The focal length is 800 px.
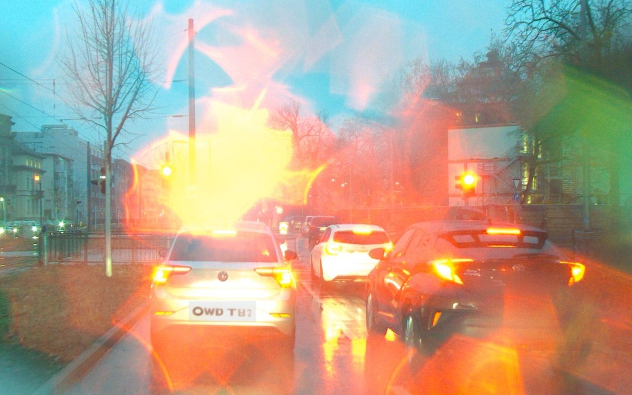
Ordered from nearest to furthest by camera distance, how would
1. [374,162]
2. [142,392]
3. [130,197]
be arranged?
[142,392]
[374,162]
[130,197]

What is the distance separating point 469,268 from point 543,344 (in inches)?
36.8

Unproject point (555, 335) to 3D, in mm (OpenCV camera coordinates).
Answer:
(2198, 1213, 7470)

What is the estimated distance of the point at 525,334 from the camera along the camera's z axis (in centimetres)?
746

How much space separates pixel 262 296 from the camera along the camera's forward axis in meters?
8.80

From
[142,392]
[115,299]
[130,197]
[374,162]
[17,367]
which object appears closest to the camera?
[17,367]

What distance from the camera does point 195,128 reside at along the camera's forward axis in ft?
115

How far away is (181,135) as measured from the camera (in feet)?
115

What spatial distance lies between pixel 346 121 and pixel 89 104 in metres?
5.73

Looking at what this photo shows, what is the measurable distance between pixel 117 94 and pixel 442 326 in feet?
40.7

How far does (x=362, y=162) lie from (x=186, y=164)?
18.8 meters

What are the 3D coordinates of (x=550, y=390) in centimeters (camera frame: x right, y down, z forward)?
(214, 168, 741)

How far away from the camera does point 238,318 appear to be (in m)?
8.70

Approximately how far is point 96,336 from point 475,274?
4.52 m

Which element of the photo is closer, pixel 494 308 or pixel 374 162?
pixel 494 308

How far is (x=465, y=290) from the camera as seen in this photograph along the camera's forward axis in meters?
7.53

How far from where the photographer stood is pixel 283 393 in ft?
28.5

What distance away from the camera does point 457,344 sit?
7.54 m

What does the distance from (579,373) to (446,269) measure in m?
1.49

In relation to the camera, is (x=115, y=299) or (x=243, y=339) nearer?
(x=243, y=339)

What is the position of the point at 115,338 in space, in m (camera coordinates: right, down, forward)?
(-2.37, 1.58, 9.21)

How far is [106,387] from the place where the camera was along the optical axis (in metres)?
7.07

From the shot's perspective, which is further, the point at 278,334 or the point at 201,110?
the point at 201,110
